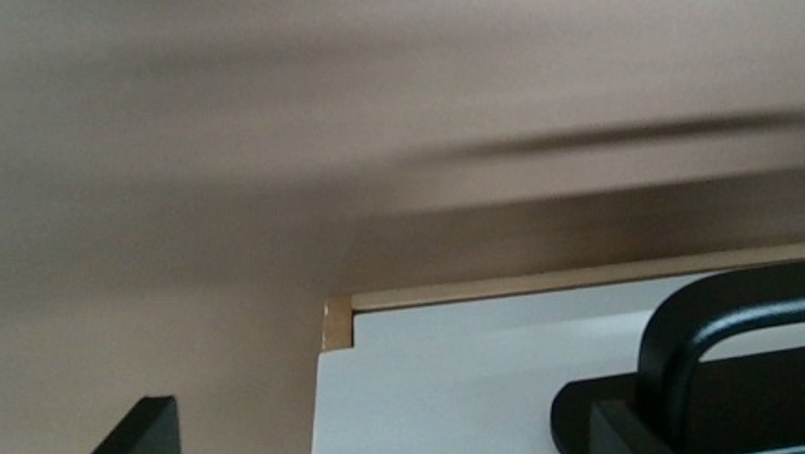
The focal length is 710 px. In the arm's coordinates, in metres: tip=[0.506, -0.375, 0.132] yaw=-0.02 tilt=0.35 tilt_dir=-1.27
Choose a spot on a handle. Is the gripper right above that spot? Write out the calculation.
Handle: at (714, 309)
Going straight down, the gripper lands at: (370, 158)
Error right in the picture ≈ 0.077 m
Error up in the picture ≈ 0.020 m (measured parallel to the ground, though from here the point appears below the landing spot)
Picture right, in the arm's axes = (cos(yaw), sin(yaw)) = (cos(-0.02), sin(-0.02)) = (1.000, -0.020)
Picture up, in the arm's axes = (-sin(yaw), cos(yaw)) = (0.020, 1.000)
Move = error right × picture right + error up × picture up = 0.077 × (1.000, -0.020) + 0.020 × (0.020, 1.000) = (0.077, 0.018) m
Goal = tip + move = (0.506, -0.375) + (0.077, 0.018) = (0.583, -0.357) m
Distance to move = √(0.077² + 0.018²) = 0.079 m
Lined up (within 0.02 m)? 0.079 ≥ 0.02, so no
